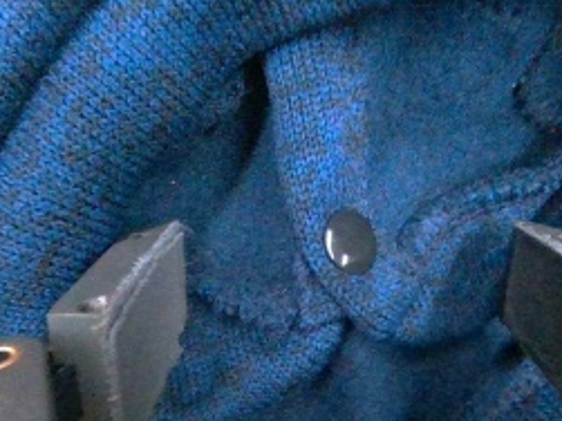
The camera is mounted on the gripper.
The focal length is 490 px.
For the dark snap button, the width is 1.1 centimetres.
Measured point to point, the blue knit at column 455, row 97 and the dark snap button at column 350, row 242 are 4.2 centimetres apart.
The blue knit sits 11.2 centimetres from the camera.
From the viewpoint of this photo, the dark snap button is 10.5 centimetres away.
